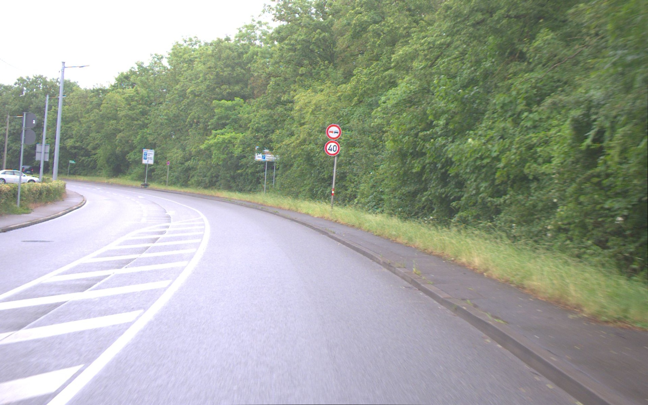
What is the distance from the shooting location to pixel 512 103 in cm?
2477

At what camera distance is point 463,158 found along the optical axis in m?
30.1

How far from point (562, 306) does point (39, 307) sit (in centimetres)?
629

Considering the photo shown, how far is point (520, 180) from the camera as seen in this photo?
24.2 metres

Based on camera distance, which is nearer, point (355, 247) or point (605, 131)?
point (605, 131)

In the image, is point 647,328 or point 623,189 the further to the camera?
point 623,189

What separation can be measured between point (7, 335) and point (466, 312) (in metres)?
5.26

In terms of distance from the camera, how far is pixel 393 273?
19.9 meters

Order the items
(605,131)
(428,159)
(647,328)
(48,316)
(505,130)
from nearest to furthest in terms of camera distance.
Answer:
(647,328) < (48,316) < (605,131) < (505,130) < (428,159)

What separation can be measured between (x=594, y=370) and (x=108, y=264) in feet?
43.5

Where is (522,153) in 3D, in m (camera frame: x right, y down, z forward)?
(4.04, -0.91, 23.33)

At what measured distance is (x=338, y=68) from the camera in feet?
213

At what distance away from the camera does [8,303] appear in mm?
14380

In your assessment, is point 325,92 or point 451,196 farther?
point 325,92

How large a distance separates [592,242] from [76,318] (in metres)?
10.2

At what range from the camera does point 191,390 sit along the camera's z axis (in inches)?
336

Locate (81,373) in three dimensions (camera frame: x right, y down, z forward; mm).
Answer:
(-1927, 1391, 9256)

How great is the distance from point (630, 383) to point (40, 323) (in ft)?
22.1

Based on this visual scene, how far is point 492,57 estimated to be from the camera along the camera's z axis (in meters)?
31.0

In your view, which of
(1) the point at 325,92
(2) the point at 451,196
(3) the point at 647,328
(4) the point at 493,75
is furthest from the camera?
(1) the point at 325,92

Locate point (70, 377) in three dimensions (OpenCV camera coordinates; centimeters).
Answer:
(-195, 138, 897)

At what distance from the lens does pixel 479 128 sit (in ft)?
97.6

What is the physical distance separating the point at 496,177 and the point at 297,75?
47319 mm
